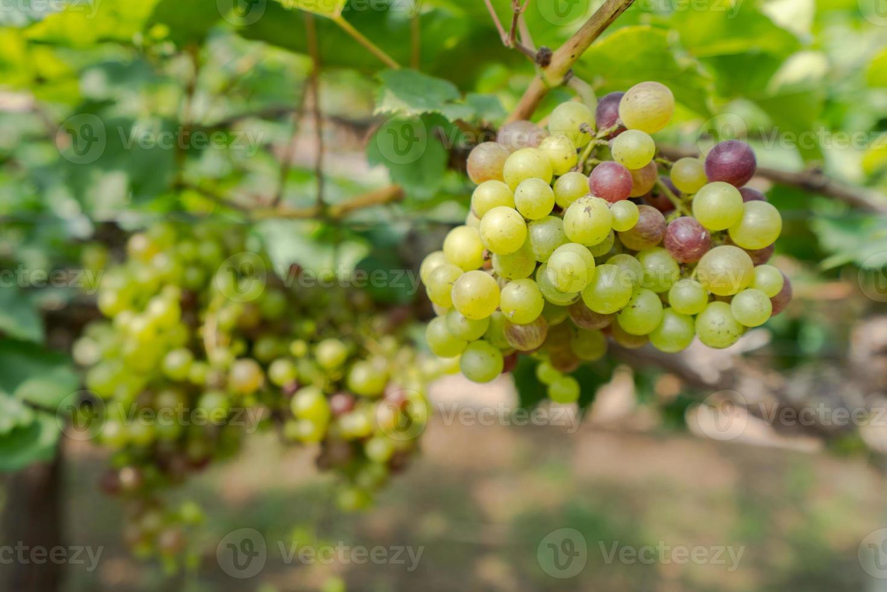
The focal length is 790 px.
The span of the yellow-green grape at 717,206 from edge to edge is 1.8 centimetres.
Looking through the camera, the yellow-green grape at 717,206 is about 28.4 centimetres away.
